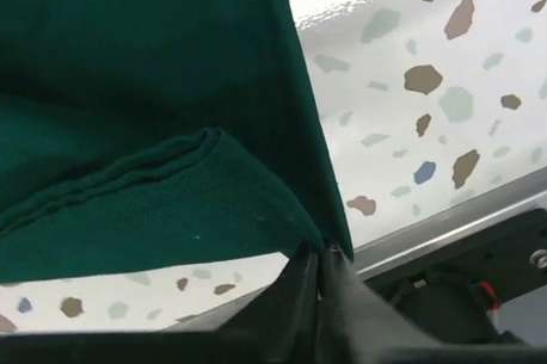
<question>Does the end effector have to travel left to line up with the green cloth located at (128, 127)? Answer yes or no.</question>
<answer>Yes</answer>
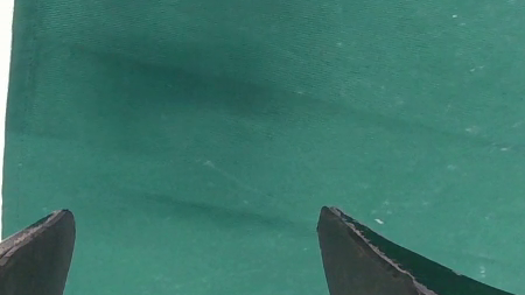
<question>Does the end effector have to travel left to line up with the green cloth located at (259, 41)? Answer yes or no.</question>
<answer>No</answer>
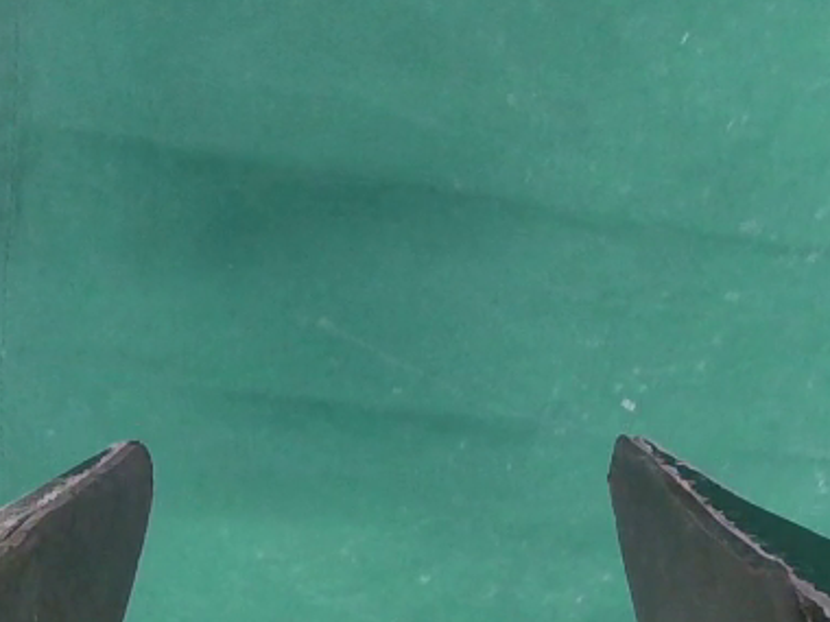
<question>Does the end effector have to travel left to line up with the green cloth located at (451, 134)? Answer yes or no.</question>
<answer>No</answer>
